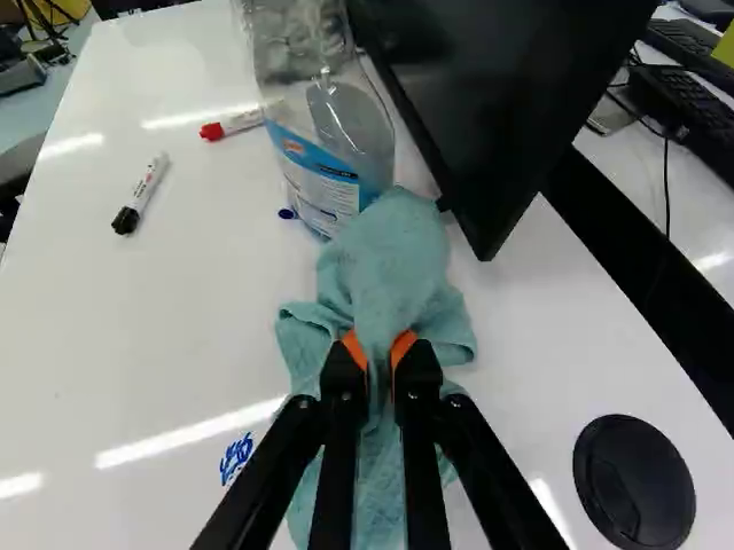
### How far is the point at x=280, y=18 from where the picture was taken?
The point at x=280, y=18 sits about 14.0 cm away.

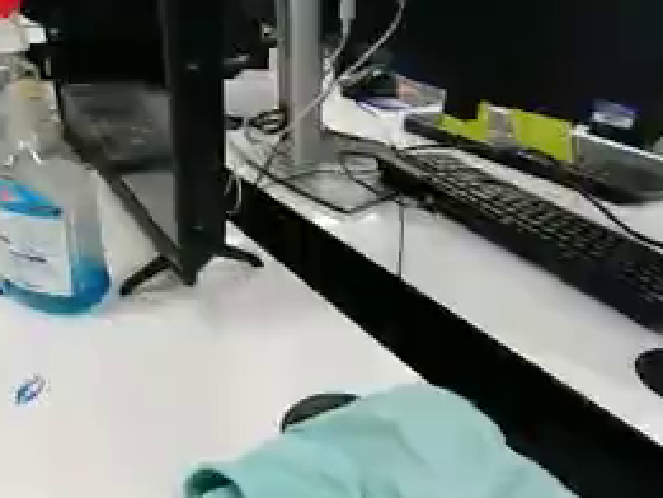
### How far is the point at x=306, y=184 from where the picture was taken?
The point at x=306, y=184 sits about 85.3 cm away.

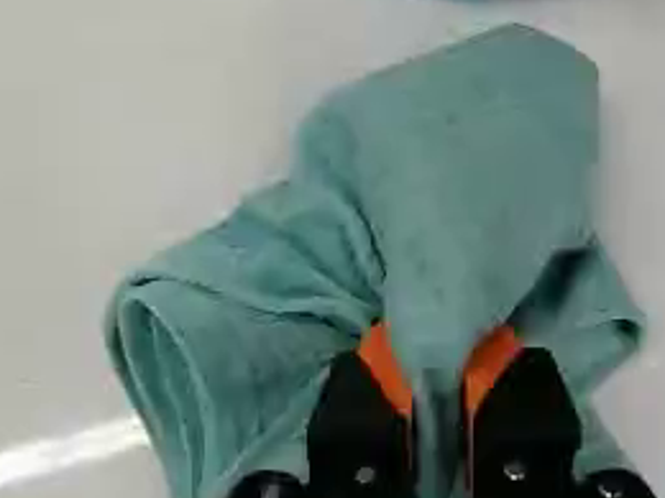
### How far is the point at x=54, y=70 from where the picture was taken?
The point at x=54, y=70 sits about 27.0 cm away.

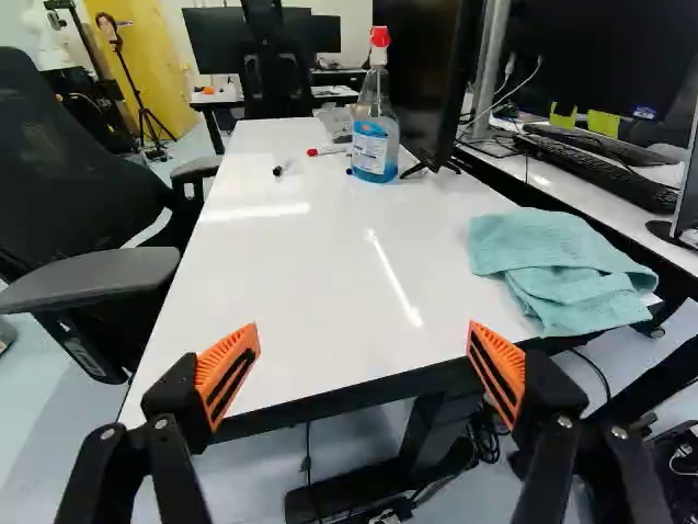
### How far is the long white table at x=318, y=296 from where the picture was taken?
The long white table at x=318, y=296 sits about 30.7 cm away.

